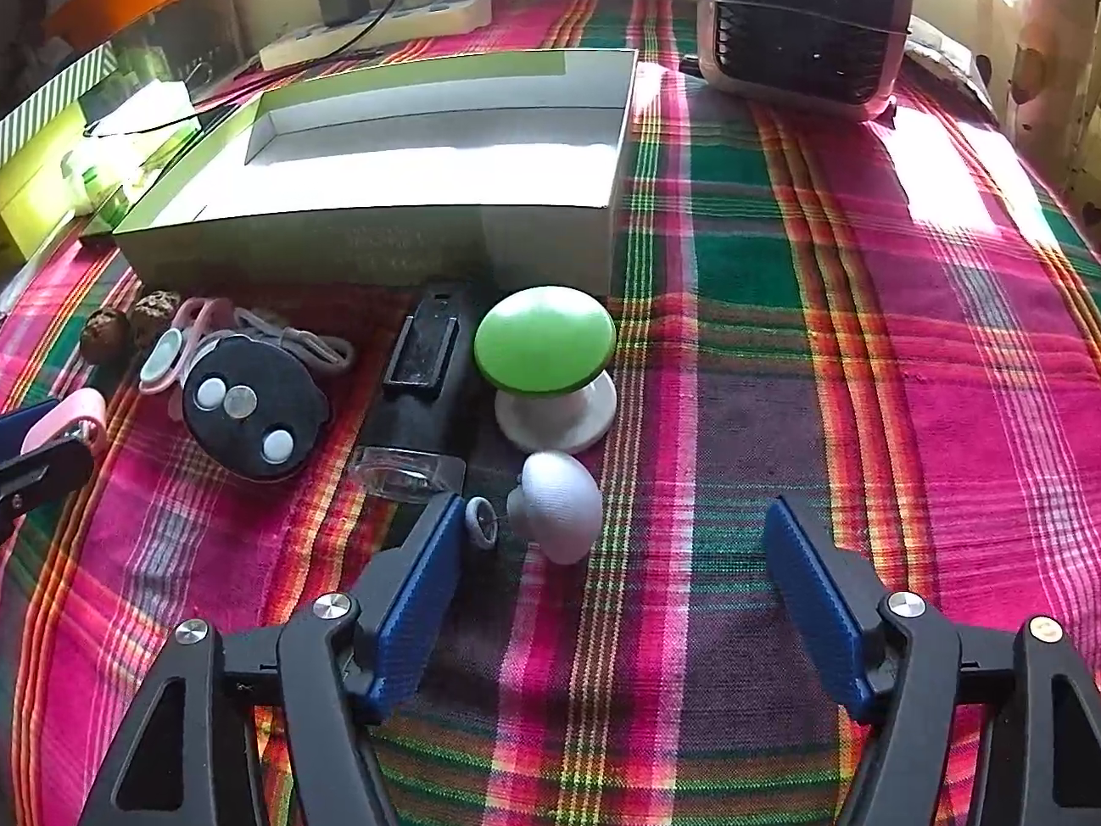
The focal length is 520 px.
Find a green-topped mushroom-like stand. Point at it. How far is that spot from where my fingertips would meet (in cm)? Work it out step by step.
Where the fingertips would meet: at (616, 510), depth: about 12.9 cm
Green-topped mushroom-like stand: at (543, 347), depth: about 11.8 cm
Forward = object depth - fingertip depth = 11.8 - 12.9 = -1.1 cm
Right of the fingertips: about -1.7 cm
Down from the fingertips: about -4.1 cm
Straight-line distance = sqrt(forward^2 + right^2 + down^2) = sqrt((-1.1)^2 + (-1.7)^2 + (-4.1)^2) = 4.6 cm
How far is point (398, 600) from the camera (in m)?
0.07
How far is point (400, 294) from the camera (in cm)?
17.1
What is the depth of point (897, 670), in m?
0.06
